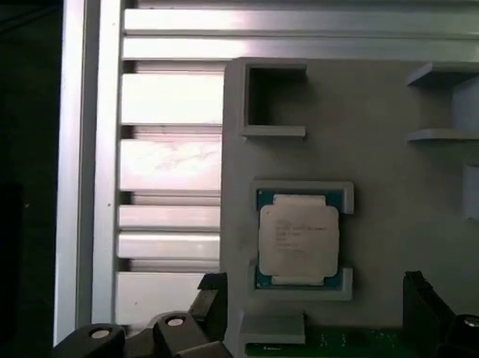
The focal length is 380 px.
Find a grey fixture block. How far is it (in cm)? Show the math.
Location: (469, 83)
Opposite edges: (451, 63), (452, 139)
Apparent size = √((452 - 451)² + (139 - 63)²) = 76 px
True size ≈ 3.7 cm
Depth = focal length · true size / apparent size = 380 · 3.7 / 76 = 18.5 cm
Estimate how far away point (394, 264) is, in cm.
21.7
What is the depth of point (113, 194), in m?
0.225
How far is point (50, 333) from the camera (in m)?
1.046
